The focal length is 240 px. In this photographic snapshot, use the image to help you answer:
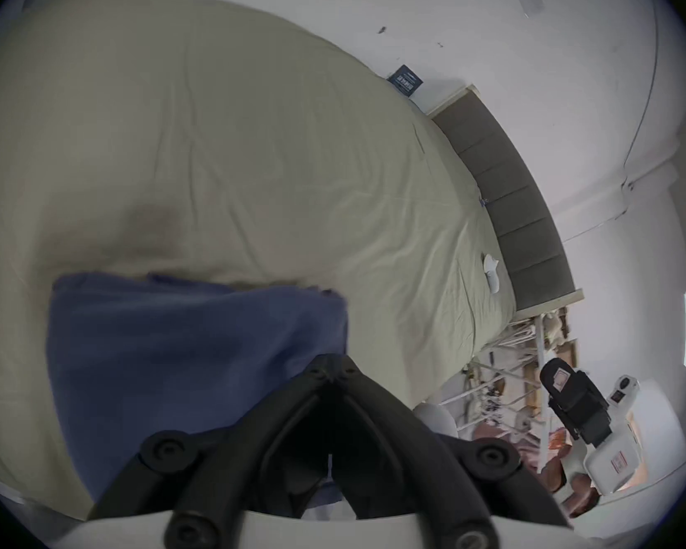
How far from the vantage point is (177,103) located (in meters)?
0.171

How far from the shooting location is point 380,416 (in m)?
0.065

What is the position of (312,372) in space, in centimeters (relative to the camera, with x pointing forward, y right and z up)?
(8.8, -1.2, -3.9)

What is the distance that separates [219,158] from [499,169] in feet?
3.643

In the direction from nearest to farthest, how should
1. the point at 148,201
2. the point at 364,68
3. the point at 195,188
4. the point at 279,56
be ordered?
the point at 148,201, the point at 195,188, the point at 279,56, the point at 364,68

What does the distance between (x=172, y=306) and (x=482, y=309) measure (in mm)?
667

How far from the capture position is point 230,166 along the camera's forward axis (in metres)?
0.203

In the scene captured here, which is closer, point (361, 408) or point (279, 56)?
point (361, 408)

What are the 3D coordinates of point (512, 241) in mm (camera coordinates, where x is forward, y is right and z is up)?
(816, 713, 124)

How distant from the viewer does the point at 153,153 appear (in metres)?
0.148

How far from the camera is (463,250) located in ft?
1.913

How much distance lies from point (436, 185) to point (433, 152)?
0.211 meters

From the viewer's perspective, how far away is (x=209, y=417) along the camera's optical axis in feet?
0.414

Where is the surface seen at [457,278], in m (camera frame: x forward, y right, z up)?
(0.495, 0.260, -0.013)

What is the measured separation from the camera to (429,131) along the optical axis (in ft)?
2.739

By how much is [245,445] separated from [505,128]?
2.110 metres

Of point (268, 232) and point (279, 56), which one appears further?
point (279, 56)

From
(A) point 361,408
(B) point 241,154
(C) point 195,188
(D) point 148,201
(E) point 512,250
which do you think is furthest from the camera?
(E) point 512,250

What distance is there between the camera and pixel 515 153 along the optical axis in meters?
0.773

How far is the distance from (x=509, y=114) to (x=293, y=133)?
1.784 meters

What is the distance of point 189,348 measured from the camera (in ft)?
0.438

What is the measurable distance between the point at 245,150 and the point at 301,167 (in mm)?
74

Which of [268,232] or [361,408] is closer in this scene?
[361,408]
